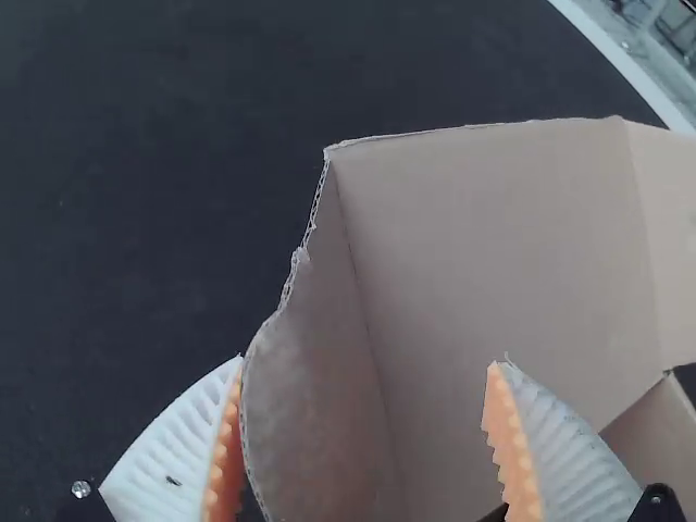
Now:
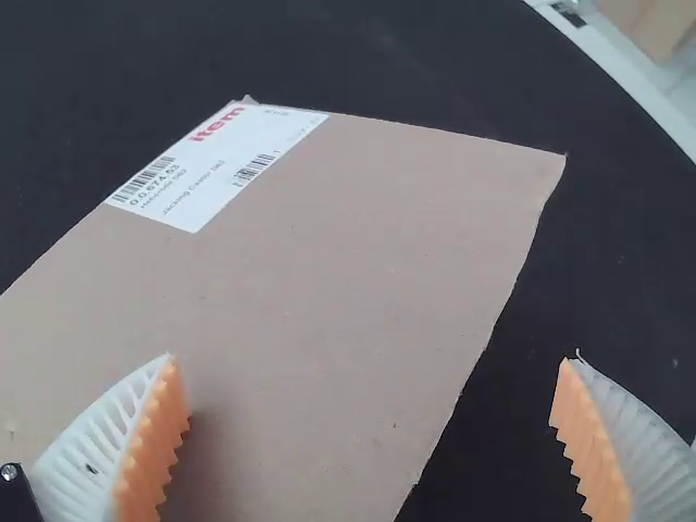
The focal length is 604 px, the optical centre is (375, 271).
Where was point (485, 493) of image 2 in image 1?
out of view
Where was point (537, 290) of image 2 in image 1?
out of view
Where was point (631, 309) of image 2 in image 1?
out of view
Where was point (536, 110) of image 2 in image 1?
out of view
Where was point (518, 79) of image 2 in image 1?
out of view
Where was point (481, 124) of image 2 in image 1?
out of view
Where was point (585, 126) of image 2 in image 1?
out of view
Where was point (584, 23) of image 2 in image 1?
out of view
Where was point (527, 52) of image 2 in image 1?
out of view
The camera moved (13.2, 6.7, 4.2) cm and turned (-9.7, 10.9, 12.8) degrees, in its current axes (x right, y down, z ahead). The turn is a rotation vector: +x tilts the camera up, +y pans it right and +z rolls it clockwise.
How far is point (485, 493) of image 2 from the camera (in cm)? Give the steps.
Same point in image 1: out of view, so can't triangulate
Depth by eye ≈ 26.8 cm
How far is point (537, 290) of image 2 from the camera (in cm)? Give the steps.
Same point in image 1: out of view, so can't triangulate
Depth by eye ≈ 35.4 cm
